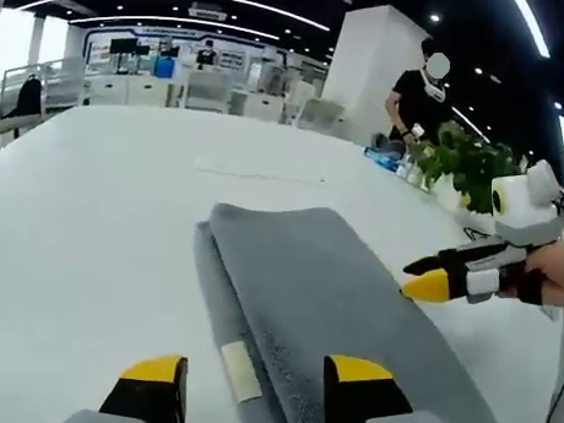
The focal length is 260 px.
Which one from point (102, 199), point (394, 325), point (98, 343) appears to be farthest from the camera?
point (102, 199)

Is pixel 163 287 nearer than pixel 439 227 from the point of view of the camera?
Yes

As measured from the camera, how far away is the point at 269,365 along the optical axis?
0.143 meters

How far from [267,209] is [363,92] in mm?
3201

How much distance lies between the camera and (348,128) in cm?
294.7

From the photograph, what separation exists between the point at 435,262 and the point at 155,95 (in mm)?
2621

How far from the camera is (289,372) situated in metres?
0.141

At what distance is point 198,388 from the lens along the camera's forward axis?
12.0 cm

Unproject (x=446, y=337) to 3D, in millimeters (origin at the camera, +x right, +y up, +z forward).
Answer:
(183, -129, 215)

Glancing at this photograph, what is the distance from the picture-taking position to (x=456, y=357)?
192mm

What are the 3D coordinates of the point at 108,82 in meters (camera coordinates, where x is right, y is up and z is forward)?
(-1.639, 1.320, 1.885)

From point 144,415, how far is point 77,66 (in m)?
2.907

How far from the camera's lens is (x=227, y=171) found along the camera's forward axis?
16.58 inches

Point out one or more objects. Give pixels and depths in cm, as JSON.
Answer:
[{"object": "person", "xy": [417, 90], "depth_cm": 144.2}, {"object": "small white label", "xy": [240, 372], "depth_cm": 13.8}, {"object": "green plant", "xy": [466, 163], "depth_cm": 62.1}, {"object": "grey towel", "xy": [337, 298], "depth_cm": 21.3}, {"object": "white table", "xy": [55, 224], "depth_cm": 19.0}]

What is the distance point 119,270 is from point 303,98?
10.048 feet

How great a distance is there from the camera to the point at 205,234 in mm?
253

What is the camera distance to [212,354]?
0.144m

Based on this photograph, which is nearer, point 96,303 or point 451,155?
point 96,303
